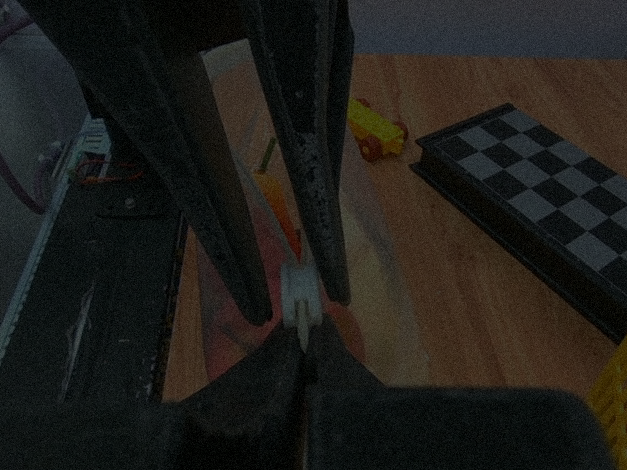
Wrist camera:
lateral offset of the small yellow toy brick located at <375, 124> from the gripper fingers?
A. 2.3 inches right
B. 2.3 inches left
A. 2.3 inches right
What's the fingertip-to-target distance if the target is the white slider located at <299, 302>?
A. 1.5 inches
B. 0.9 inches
B. 0.9 inches
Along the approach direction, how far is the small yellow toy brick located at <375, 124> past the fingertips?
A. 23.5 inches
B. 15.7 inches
B. 15.7 inches
